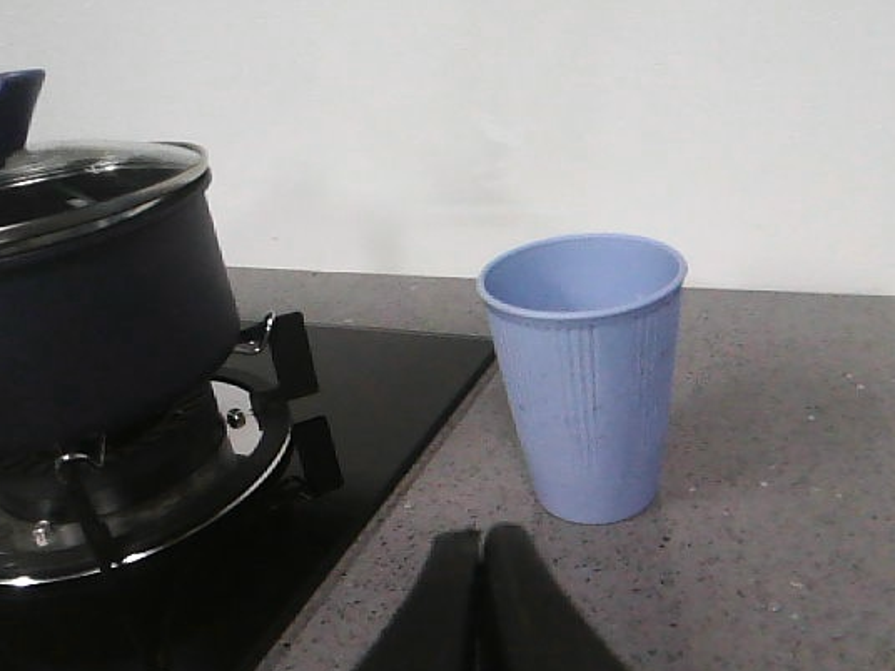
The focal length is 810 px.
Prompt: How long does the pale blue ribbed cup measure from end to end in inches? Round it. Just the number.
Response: 5

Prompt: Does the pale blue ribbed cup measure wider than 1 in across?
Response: yes

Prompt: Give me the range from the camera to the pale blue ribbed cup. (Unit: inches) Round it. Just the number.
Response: 12

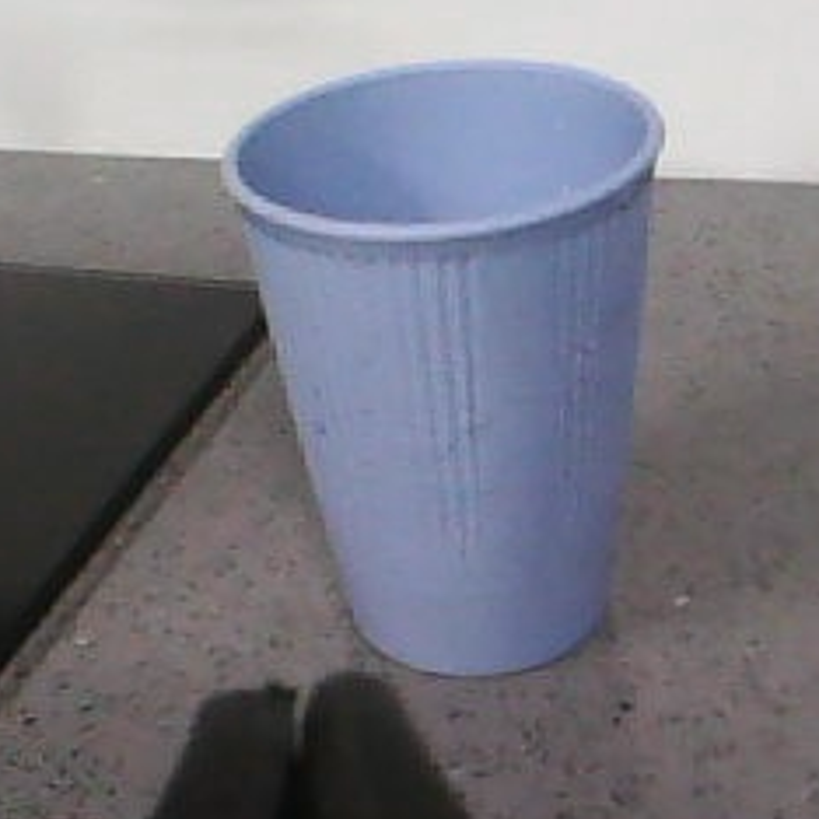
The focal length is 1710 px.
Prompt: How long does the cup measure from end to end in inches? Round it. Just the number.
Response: 5

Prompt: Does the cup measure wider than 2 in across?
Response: yes

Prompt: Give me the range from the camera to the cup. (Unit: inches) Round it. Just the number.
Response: 12

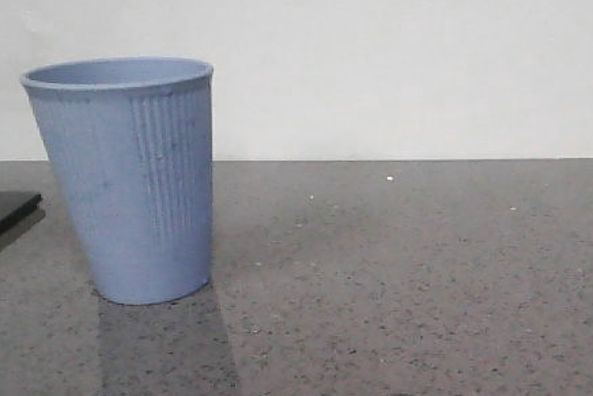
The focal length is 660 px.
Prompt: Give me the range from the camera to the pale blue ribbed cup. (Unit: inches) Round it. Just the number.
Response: 12

